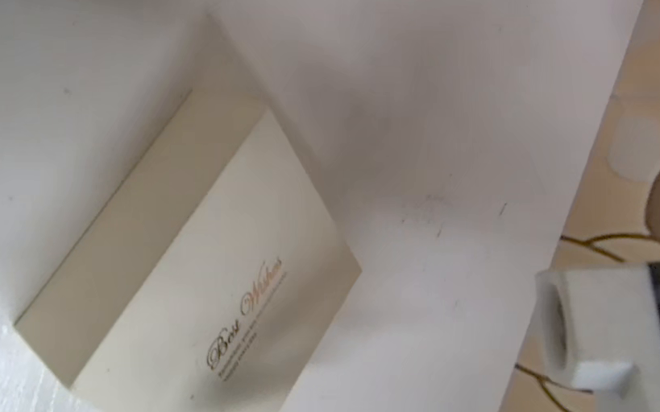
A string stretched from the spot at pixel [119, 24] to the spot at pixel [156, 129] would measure 3.3 cm.
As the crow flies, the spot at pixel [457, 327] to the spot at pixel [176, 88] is 31.8 cm.
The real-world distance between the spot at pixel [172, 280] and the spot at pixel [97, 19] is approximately 7.3 cm.
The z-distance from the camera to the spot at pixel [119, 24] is 14.8 cm.
